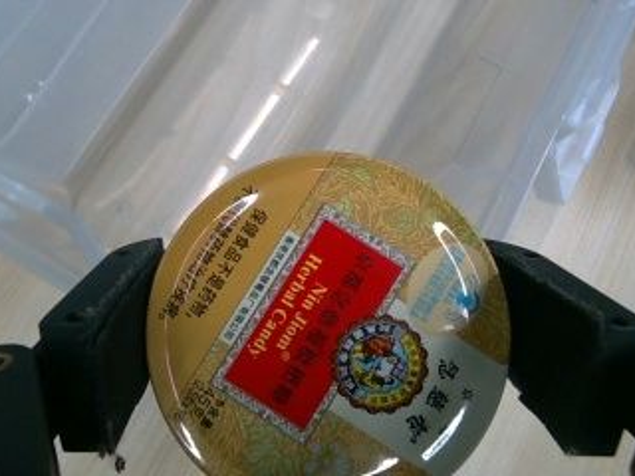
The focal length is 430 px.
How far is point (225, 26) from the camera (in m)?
0.262
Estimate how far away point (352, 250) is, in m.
0.080
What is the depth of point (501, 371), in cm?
7.9
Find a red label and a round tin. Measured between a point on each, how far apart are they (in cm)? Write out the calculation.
Red label: at (342, 278), depth ≈ 8.0 cm
Round tin: at (330, 322), depth ≈ 7.9 cm
Gap across the image ≈ 0.8 cm
Depth gap = 8.0 − 7.9 = 0.1 cm
Distance = √(gap across the image² + depth gap²) = √(0.8² + 0.1²) = 0.8 cm
